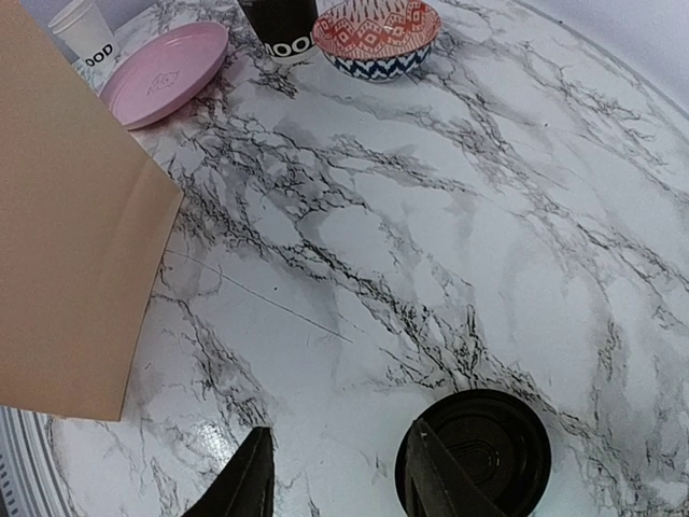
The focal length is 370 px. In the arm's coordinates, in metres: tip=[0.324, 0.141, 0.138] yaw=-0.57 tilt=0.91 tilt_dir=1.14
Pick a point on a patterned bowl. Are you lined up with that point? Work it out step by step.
Patterned bowl: at (374, 40)
Where the gripper would land if it went straight down: (375, 431)
Gap right in the picture ≈ 0.023 m
Gap up in the picture ≈ 0.352 m
Picture right, in the arm's axes = (cos(yaw), sin(yaw)) = (cos(-0.57), sin(-0.57)) = (0.842, -0.540)
Picture up, in the arm's axes = (-sin(yaw), cos(yaw)) = (0.540, 0.842)
Move = gap right · picture right + gap up · picture up = 0.023 · (0.842, -0.540) + 0.352 · (0.540, 0.842) = (0.209, 0.284) m
Target = tip + move = (0.324, 0.141) + (0.209, 0.284) = (0.533, 0.425) m
Length of the move = √(0.209² + 0.284²) = 0.353 m
Lined up (within 0.02 m)? 0.353 ≥ 0.02, so no
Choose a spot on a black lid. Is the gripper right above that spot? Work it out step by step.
Black lid: at (493, 435)
Where the gripper would land if it went straight down: (375, 431)
Gap right in the picture ≈ 0.071 m
Gap up in the picture ≈ -0.008 m
Picture right, in the arm's axes = (cos(yaw), sin(yaw)) = (cos(-0.57), sin(-0.57)) = (0.842, -0.540)
Picture up, in the arm's axes = (-sin(yaw), cos(yaw)) = (0.540, 0.842)
Move = gap right · picture right + gap up · picture up = 0.071 · (0.842, -0.540) + (-0.008) · (0.540, 0.842) = (0.055, -0.045) m
Target = tip + move = (0.324, 0.141) + (0.055, -0.045) = (0.379, 0.096) m
Length of the move = √(0.055² + (-0.045)²) = 0.071 m
Lined up (within 0.02 m)? 0.071 ≥ 0.02, so no
